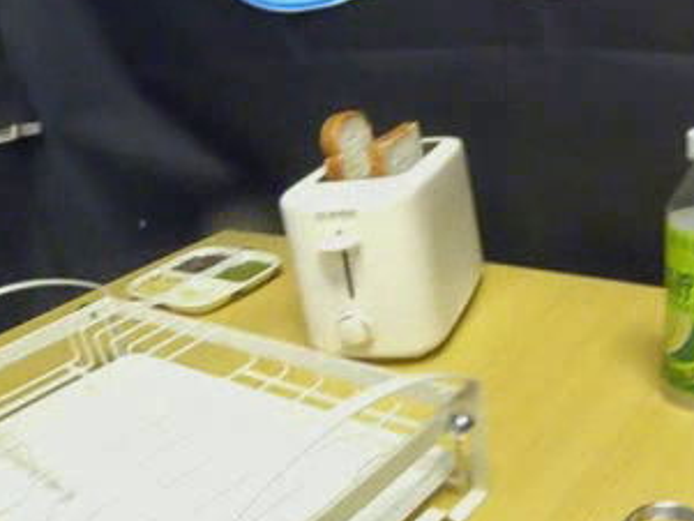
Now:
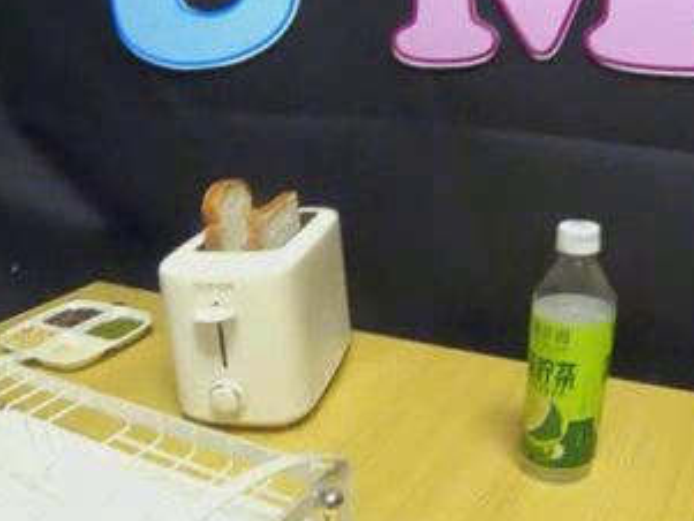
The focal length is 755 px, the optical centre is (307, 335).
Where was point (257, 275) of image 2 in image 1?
[379, 202]
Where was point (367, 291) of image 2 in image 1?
[497, 222]
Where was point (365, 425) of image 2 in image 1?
[500, 353]
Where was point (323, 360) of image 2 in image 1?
[454, 290]
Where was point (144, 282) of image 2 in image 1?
[271, 225]
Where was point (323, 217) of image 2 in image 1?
[446, 145]
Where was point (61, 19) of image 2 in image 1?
out of view
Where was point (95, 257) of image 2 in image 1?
[222, 206]
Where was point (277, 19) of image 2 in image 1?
out of view
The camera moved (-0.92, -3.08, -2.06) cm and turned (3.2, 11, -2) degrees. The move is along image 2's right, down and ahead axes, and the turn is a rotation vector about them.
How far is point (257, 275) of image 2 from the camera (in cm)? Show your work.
Match in image 1: (379, 202)
Lens distortion: too large to triangulate
Depth by eye ≈ 58.4 cm
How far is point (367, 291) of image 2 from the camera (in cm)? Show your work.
Match in image 1: (497, 222)
Lens distortion: too large to triangulate
Depth by eye ≈ 87.4 cm
